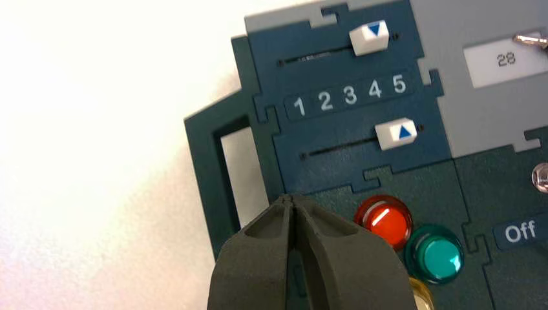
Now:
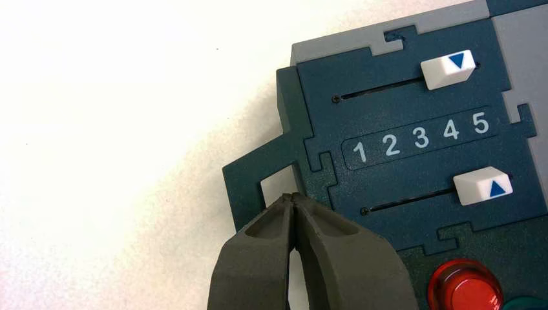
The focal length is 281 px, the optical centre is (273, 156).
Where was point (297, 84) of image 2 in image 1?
[248, 50]
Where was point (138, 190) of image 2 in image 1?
[116, 156]
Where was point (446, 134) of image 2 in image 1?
[371, 92]
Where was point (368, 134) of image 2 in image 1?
[306, 91]
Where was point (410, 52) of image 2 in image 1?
[342, 25]
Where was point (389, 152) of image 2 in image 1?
[323, 107]
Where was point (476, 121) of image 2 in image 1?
[396, 82]
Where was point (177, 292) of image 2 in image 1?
[151, 248]
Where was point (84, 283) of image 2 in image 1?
[65, 241]
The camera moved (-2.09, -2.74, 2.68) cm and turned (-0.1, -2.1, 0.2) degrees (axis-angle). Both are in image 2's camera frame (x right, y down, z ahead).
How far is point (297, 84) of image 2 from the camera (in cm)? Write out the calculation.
Same point in image 1: (248, 50)
Lens distortion: small
With the camera's turn undone = (248, 50) rotated by (0.1, 2.1, -0.2) degrees = (258, 50)
Shift in x = 258 - 297 = -39 px
Pixels from centre = 258 - 273 = -15 px
Depth = (focal length · move right - pixels from centre · move ahead) / shift = (281 · (-2.09) - (-15) · 2.68) / (-39) = (-587.29 - (-40.2)) / (-39) = -547.09 / (-39) = 14.0 cm
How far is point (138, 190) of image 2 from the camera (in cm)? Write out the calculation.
Same point in image 1: (116, 156)
Lens distortion: small
With the camera's turn undone = (116, 156) rotated by (0.1, 2.1, -0.2) degrees = (129, 156)
Shift in y = 156 - 190 = -34 px
Pixels from centre = 156 - 156 = 0 px
Depth = (focal length · move down - pixels from centre · move ahead) / shift = (281 · (-2.74) - 0 · 2.68) / (-34) = (-769.94 - 0) / (-34) = -769.94 / (-34) = 22.6 cm
